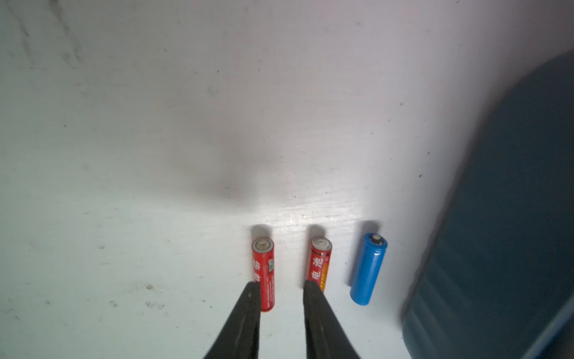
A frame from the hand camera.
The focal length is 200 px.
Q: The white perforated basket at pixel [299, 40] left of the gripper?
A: I can't see the white perforated basket here.
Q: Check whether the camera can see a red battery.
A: yes
